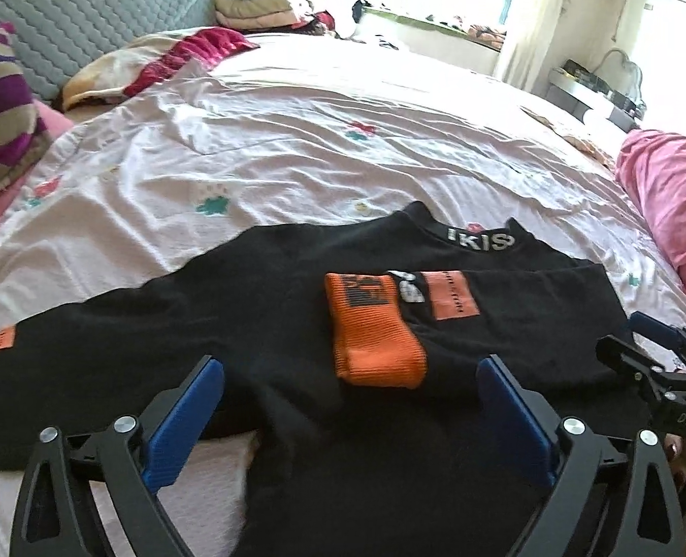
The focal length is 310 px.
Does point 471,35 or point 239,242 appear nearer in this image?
point 239,242

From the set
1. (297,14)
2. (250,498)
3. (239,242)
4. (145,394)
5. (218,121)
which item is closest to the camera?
(250,498)

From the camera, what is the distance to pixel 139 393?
147 millimetres

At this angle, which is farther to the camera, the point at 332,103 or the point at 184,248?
the point at 332,103

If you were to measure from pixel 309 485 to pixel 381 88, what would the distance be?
2.637ft

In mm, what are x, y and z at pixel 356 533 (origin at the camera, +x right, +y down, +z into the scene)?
(6, 128, 119)

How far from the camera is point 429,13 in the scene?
1.96m

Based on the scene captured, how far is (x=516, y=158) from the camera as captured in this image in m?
0.52

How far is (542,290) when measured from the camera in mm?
276

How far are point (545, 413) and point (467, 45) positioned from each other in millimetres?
3072

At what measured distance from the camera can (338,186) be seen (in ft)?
1.11

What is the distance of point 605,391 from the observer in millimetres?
192

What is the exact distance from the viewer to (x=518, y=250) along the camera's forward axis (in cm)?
31.3

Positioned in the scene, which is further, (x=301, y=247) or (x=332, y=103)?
(x=332, y=103)

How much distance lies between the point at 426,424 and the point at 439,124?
0.54 meters

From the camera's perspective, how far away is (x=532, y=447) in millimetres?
64

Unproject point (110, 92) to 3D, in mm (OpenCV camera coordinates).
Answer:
(-491, -388, 431)

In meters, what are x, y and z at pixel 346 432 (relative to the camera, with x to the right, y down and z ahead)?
(0.002, 0.086, 0.160)

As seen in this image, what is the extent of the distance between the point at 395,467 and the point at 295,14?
1.88m

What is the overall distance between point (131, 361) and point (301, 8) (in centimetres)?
192.4

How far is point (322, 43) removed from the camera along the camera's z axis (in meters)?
1.08

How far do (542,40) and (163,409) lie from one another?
3.27 meters

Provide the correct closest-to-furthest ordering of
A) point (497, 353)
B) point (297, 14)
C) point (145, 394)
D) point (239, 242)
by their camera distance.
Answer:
point (145, 394), point (497, 353), point (239, 242), point (297, 14)
